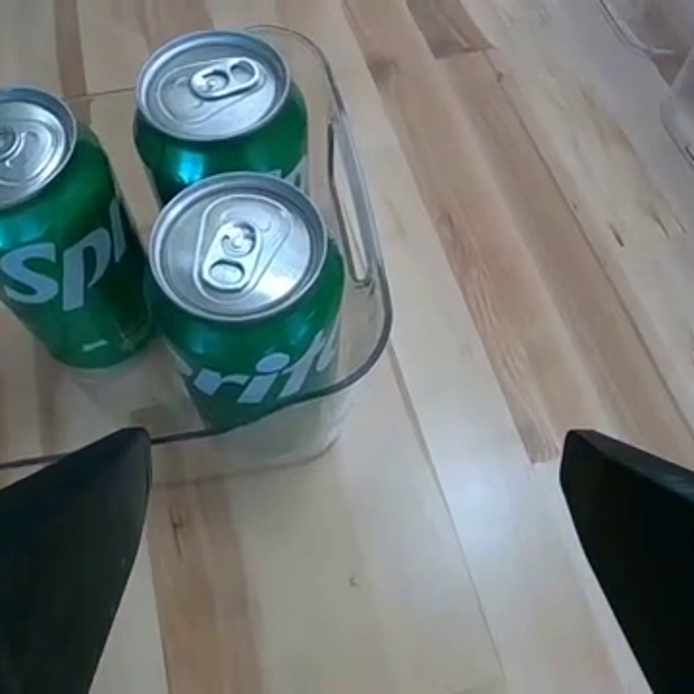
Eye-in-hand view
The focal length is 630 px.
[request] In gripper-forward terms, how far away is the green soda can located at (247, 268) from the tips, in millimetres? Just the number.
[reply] 88
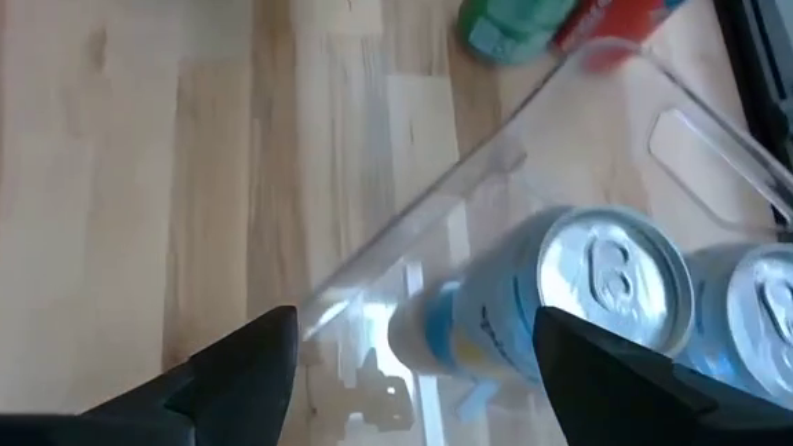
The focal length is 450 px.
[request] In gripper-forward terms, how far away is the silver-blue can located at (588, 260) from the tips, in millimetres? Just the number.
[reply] 38
